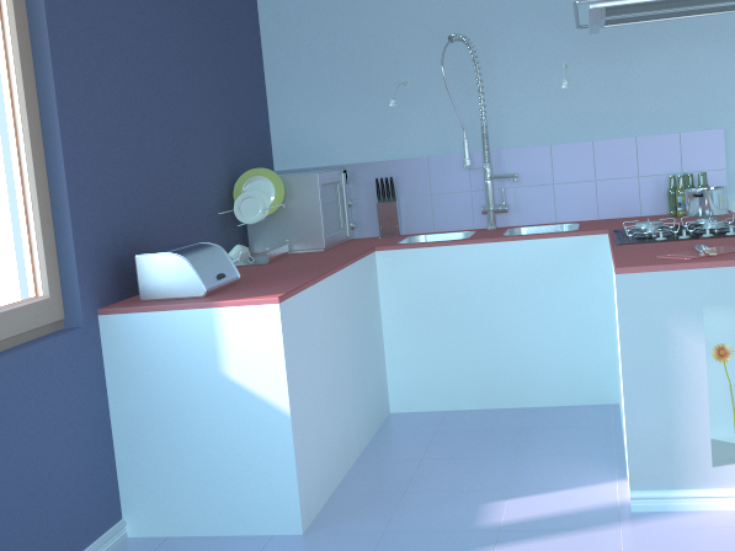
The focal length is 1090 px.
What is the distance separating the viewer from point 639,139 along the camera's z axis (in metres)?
5.10

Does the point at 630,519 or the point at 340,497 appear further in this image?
the point at 340,497

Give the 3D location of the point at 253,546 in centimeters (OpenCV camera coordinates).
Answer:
(-35, 83, 334)

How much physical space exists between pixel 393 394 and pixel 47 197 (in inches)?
82.3

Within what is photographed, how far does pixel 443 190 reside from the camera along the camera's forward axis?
531 centimetres

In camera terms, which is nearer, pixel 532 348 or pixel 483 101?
pixel 532 348

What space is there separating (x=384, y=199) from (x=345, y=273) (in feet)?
3.84

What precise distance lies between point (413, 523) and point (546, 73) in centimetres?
256

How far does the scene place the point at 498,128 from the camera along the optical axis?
17.2ft

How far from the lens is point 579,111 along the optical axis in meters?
5.16

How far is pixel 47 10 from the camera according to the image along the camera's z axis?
3.26 meters

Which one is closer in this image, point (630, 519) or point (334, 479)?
point (630, 519)

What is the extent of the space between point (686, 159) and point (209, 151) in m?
2.19

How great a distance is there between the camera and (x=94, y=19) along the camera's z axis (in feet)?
11.7

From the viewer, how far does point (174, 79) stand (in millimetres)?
4229

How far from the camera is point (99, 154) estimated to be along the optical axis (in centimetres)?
353

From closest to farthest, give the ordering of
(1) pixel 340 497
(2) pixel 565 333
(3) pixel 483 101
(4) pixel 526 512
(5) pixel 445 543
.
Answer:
(5) pixel 445 543, (4) pixel 526 512, (1) pixel 340 497, (2) pixel 565 333, (3) pixel 483 101

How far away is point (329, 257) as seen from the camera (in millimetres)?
4513

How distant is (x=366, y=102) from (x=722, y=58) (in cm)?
166

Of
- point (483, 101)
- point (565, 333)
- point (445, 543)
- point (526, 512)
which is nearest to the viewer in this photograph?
point (445, 543)

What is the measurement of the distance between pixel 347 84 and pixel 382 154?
383mm

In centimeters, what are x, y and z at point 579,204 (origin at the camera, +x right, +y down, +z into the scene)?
(100, -34, 519)

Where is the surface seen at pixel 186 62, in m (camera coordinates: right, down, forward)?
(-0.73, -0.86, 4.37)
